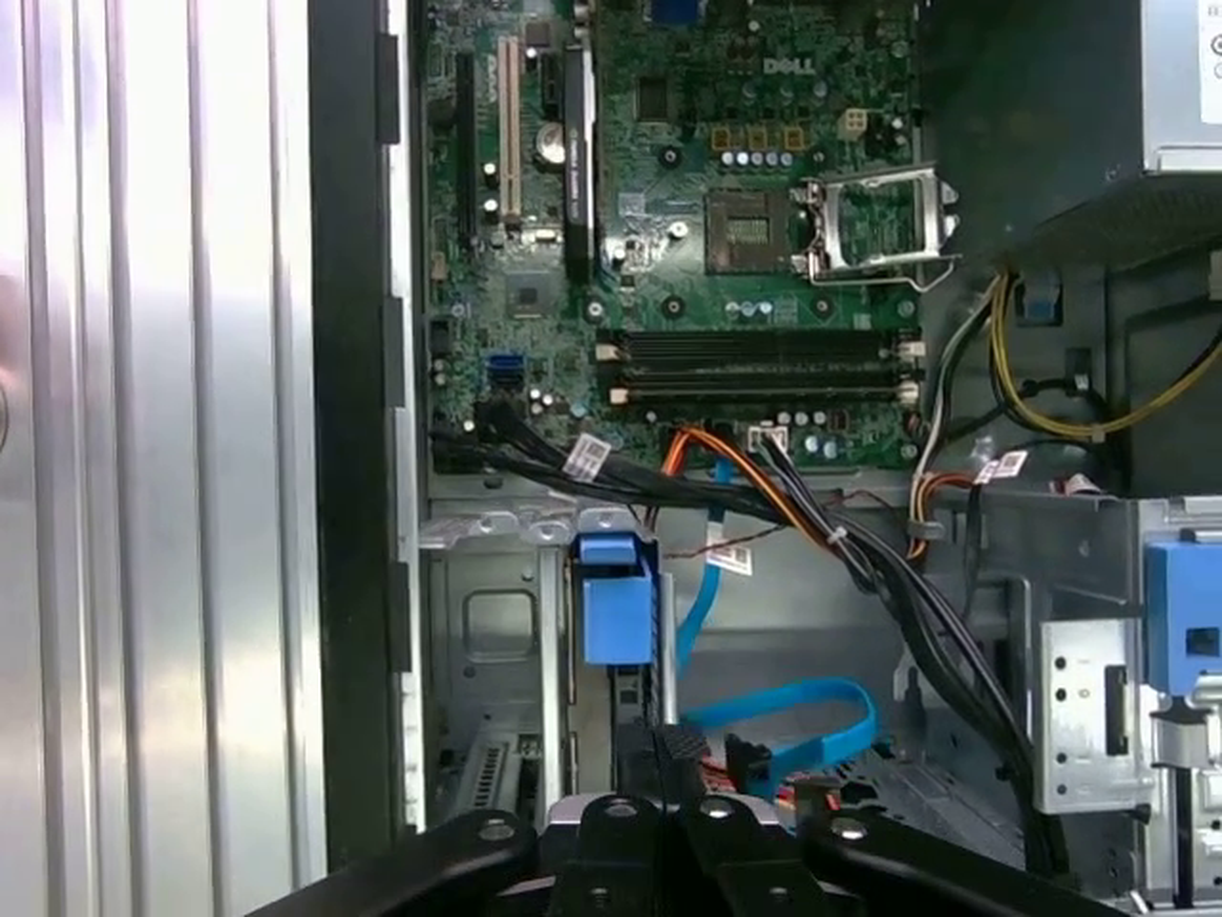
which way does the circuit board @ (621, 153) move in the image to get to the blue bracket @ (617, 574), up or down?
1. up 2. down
2
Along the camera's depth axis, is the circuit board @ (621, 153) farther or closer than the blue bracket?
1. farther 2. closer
1
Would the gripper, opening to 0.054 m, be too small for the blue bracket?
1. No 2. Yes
1
